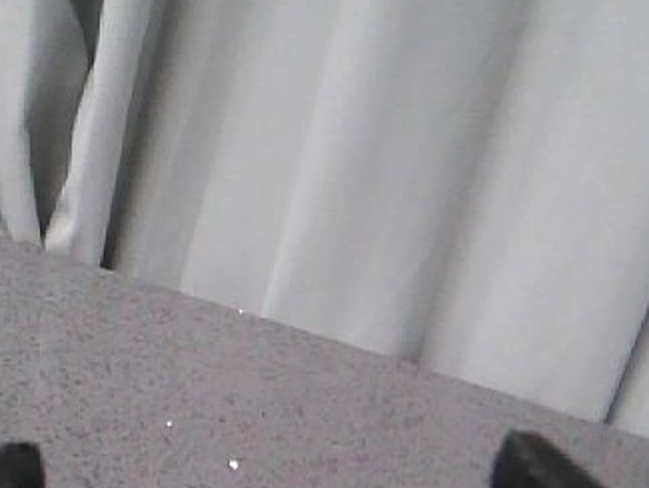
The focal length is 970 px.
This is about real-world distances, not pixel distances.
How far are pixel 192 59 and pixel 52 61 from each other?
0.287 ft

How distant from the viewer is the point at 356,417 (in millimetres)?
562

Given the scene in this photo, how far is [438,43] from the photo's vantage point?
575 millimetres

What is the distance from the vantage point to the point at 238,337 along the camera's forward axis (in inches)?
23.96

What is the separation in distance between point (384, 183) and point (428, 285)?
0.078m

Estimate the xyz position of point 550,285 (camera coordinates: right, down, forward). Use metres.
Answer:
(0.142, 0.026, 0.623)

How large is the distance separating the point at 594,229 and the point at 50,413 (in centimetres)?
33.5

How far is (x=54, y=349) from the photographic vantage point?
1.768 ft

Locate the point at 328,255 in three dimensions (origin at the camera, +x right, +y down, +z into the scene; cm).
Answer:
(0.2, 0.7, 62.5)

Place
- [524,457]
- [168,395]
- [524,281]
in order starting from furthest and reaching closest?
1. [524,281]
2. [168,395]
3. [524,457]

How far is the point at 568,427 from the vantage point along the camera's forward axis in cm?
62.1

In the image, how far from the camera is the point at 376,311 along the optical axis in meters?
0.637

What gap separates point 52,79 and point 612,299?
370 mm

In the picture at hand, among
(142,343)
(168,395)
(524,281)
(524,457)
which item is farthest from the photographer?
(524,281)

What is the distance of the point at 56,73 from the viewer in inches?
23.64

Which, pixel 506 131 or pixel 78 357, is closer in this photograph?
pixel 78 357

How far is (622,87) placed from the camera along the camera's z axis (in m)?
0.571

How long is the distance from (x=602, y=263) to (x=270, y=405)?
0.221 meters

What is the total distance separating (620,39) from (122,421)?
1.138 ft

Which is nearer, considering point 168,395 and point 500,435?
point 168,395

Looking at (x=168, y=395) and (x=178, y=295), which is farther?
(x=178, y=295)

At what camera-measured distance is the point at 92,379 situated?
0.523m

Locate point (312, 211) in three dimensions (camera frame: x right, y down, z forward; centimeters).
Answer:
(-0.8, -2.1, 61.4)
